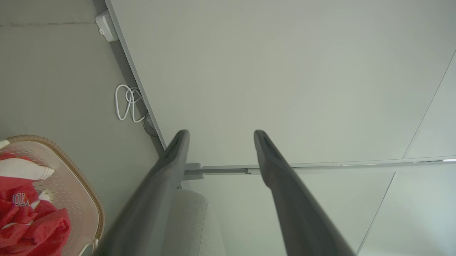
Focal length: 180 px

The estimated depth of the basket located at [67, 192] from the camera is 37.8cm.
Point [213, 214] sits 69.6cm from the camera.
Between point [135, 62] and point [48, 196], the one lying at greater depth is point [135, 62].
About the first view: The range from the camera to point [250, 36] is 60.6cm.
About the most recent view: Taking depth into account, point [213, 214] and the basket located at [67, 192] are 49.1cm apart.
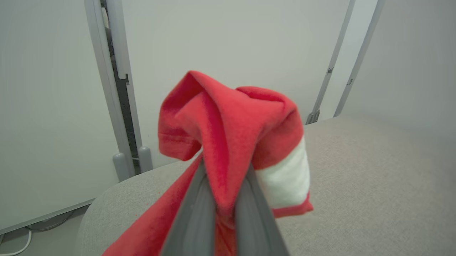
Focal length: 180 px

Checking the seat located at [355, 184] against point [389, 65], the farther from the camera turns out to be point [389, 65].
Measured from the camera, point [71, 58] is 39.4cm away.
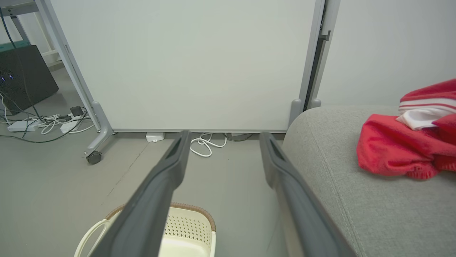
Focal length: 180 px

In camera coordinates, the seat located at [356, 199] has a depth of 23.8cm.
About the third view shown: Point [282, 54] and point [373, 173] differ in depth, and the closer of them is point [373, 173].
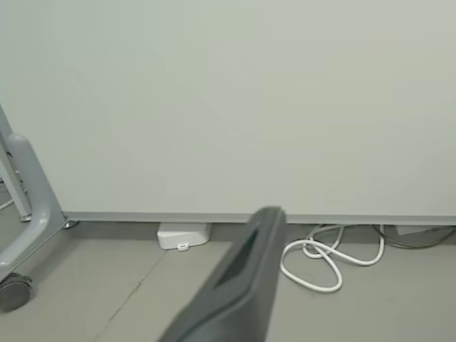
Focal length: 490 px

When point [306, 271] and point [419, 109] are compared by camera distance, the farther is point [306, 271].
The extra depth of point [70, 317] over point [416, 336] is 23.5cm.
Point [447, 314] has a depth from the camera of 68.0cm.
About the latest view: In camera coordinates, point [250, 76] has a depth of 77.3cm.
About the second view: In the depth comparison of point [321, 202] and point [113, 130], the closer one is point [321, 202].
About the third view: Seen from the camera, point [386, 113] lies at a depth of 38.3cm.
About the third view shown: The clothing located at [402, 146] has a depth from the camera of 24.2cm.
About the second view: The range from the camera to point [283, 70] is 80.1cm.
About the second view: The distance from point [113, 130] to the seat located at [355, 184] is 65.0cm.
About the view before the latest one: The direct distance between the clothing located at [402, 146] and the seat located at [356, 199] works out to 10.5cm.
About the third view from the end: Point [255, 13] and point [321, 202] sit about 60.6cm from each other.
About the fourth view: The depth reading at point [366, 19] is 66.3cm.
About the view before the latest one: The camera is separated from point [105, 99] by 82.6cm.
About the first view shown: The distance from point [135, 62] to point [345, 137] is 96.0cm.
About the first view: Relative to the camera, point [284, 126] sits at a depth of 78.7cm.
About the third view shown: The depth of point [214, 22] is 60.7cm.
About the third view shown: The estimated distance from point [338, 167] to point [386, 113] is 22.2cm.
